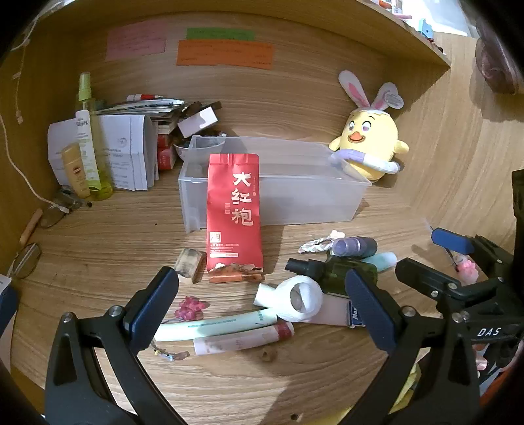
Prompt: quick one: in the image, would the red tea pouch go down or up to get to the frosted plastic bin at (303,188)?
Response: up

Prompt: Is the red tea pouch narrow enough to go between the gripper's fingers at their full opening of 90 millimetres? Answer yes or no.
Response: yes

